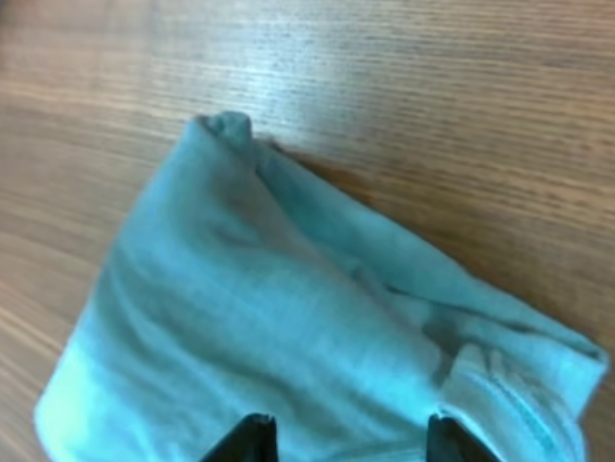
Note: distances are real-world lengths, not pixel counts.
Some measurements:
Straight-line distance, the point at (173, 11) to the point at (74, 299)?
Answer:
The distance is about 17.3 centimeters.
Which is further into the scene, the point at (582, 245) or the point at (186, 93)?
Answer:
Looks like the point at (186, 93).
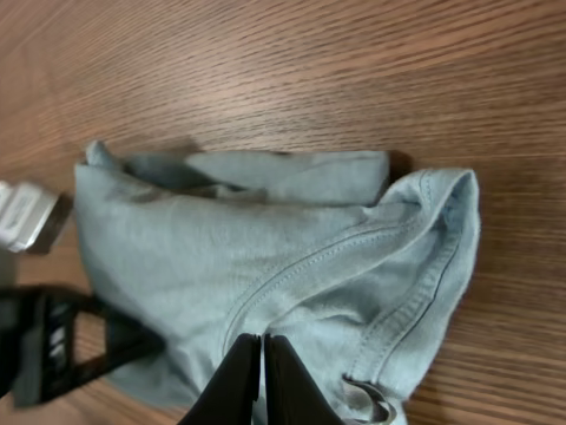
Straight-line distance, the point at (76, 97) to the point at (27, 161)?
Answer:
The distance is about 11.1 centimeters.
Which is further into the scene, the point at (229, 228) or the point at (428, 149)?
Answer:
Looks like the point at (229, 228).
